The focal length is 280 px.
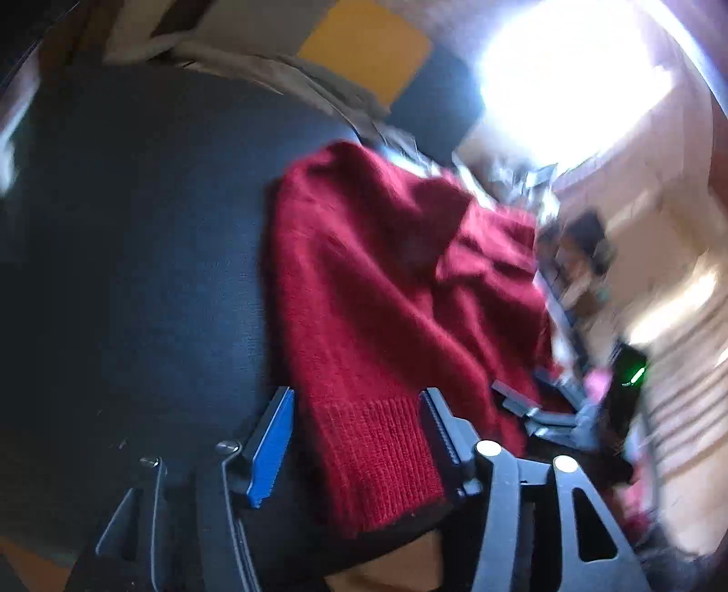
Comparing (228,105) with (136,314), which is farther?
(228,105)

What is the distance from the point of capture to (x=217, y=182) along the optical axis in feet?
0.590

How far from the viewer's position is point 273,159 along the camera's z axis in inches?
9.07

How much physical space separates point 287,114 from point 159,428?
36.4cm

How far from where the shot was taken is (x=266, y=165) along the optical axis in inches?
8.74

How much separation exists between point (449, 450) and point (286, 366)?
0.350 ft

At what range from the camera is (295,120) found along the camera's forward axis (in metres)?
0.288

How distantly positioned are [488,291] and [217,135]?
30.3 cm

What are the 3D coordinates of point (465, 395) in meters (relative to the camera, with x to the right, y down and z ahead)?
(0.077, 0.058, 0.183)

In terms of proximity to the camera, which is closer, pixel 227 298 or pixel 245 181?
pixel 227 298

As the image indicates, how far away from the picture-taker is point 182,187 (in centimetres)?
15.8

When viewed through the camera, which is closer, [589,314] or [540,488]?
[540,488]

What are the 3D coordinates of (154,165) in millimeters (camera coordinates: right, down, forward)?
(-156, -114, 149)

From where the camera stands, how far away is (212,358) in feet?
0.442

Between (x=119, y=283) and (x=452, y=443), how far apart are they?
0.179m

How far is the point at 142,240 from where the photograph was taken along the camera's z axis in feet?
0.424

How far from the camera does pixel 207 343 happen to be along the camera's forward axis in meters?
0.136

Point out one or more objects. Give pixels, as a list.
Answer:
- sweater [387, 283]
